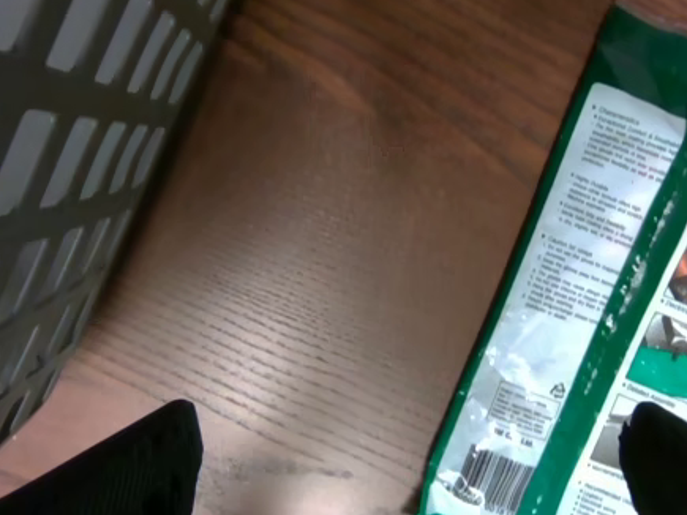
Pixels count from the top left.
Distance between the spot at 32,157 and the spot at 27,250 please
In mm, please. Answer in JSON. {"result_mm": 32}
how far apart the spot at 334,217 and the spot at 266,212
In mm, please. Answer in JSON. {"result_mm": 34}
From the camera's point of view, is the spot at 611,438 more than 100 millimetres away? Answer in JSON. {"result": true}
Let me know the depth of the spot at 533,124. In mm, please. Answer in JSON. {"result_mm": 252}
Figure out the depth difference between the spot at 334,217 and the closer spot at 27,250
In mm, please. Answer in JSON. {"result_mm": 118}
